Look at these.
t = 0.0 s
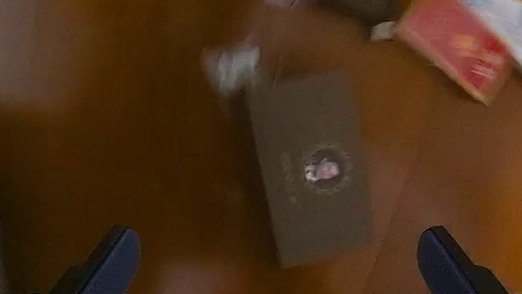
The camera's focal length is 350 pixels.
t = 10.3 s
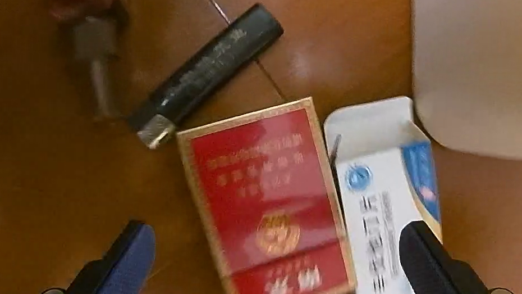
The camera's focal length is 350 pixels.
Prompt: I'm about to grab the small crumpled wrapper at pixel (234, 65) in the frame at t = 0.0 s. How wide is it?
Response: 1.7 inches

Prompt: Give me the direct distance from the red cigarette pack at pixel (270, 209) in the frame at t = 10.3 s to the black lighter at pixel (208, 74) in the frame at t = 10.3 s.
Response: 2.7 inches

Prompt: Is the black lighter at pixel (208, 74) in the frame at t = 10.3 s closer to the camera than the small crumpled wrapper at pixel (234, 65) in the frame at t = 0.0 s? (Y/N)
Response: Y

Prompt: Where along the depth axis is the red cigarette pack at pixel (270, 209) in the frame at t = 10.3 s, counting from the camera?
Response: 6.2 inches

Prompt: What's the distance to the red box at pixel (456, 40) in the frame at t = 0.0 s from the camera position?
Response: 9.5 inches

